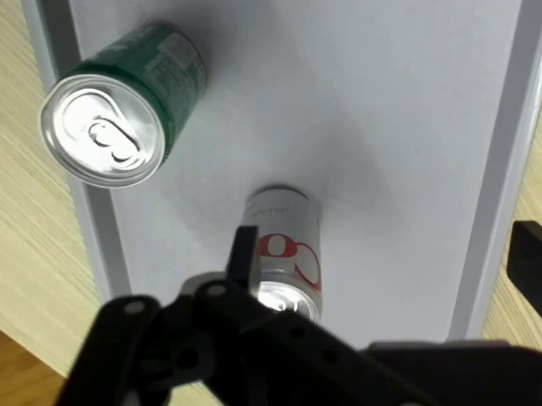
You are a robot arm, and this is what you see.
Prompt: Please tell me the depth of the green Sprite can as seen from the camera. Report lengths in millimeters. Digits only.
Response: 220

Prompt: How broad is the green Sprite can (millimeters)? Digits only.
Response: 53

